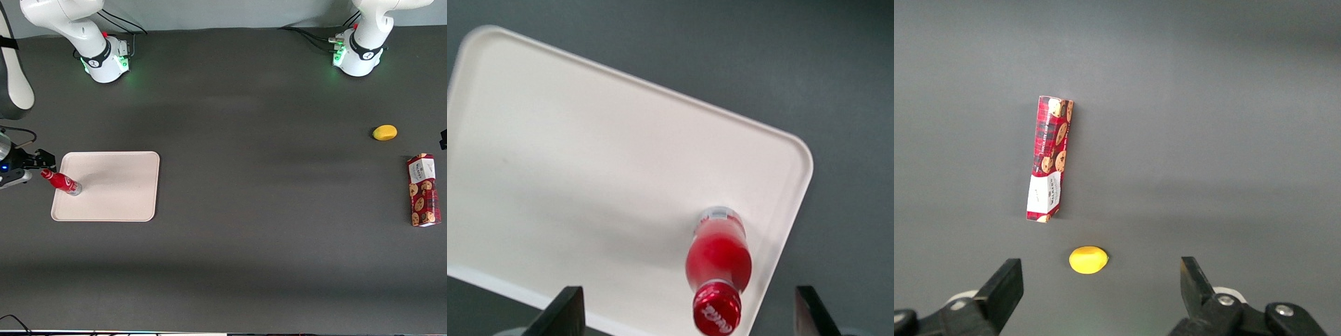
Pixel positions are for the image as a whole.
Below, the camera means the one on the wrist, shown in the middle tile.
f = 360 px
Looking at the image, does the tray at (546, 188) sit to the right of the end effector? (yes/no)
no
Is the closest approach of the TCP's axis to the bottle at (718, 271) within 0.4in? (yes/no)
no
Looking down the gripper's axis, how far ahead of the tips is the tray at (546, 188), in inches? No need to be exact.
The tray at (546, 188): 9in.
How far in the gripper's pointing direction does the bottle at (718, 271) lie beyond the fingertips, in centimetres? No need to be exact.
7cm in the pointing direction.
